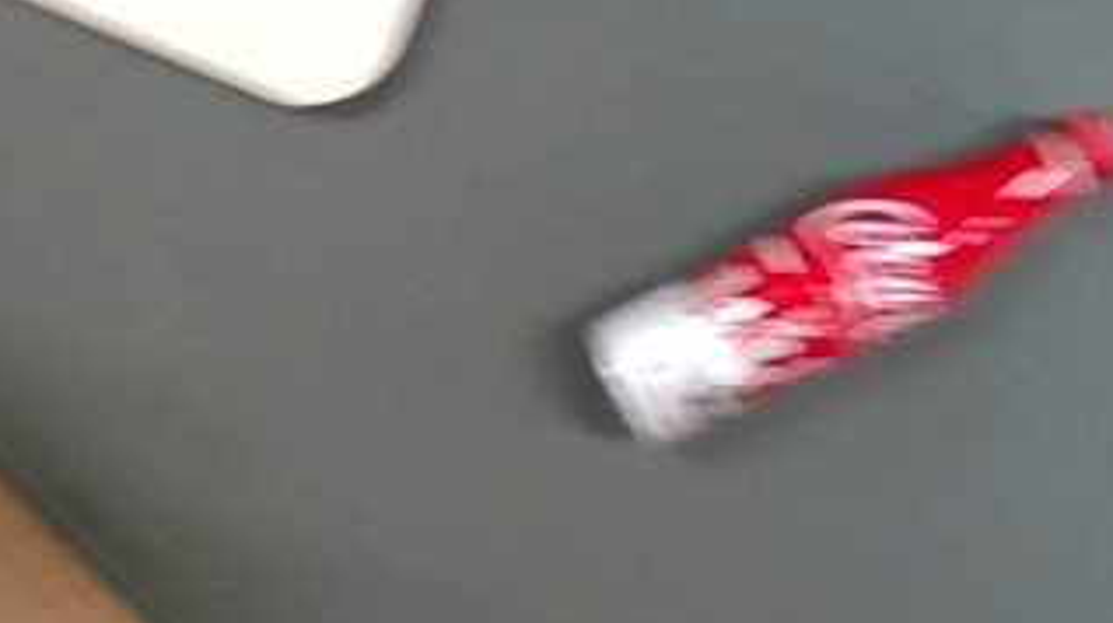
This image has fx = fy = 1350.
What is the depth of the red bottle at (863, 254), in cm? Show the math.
True span ~ 5.4 cm
Edges: (835, 197), (902, 332)
Span in pixels = sqrt((902 - 835)**2 + (332 - 197)**2) = 151 px
Depth = focal length * true span / span in pixels = 1350 * 5.4 / 151 = 48.3 cm
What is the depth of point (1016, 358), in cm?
51.1
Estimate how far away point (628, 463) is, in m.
0.541
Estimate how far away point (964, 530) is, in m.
0.527
